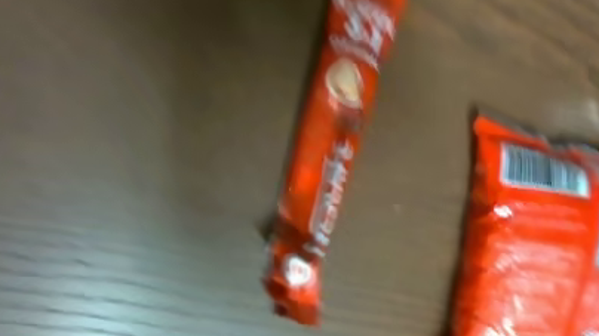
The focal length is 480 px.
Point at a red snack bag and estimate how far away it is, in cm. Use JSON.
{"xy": [366, 2], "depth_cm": 20.3}
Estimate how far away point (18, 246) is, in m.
0.177
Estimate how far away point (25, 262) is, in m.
0.179
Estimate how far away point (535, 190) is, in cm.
21.9
